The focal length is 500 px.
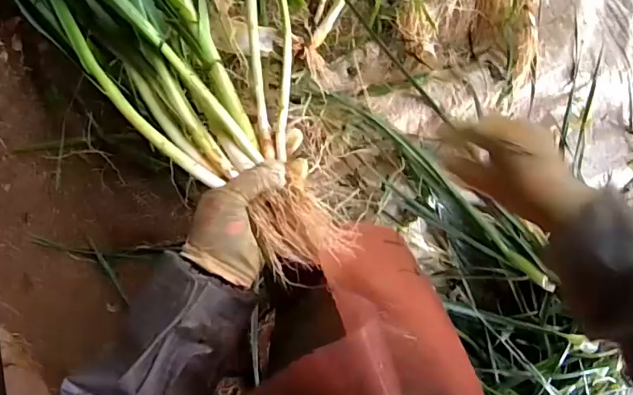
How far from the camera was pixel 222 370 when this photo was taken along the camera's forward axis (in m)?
0.387

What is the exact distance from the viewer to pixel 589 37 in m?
0.559

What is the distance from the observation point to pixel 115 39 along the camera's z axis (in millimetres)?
423

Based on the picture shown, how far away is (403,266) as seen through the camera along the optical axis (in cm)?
44.8

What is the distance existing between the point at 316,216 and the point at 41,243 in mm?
402

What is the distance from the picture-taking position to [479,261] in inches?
26.36

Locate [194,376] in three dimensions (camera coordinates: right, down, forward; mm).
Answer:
(-88, 142, 362)

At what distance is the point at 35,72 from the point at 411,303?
48.1 centimetres

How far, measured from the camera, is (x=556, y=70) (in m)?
0.557

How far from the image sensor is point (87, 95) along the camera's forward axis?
518 mm

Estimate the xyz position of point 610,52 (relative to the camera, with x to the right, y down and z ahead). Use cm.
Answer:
(41.1, -16.9, 57.3)

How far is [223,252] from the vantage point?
387 millimetres

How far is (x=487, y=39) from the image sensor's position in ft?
1.813

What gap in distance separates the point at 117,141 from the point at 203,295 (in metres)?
0.270

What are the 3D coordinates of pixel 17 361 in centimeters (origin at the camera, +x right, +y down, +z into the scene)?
(-43.3, 27.7, 63.3)
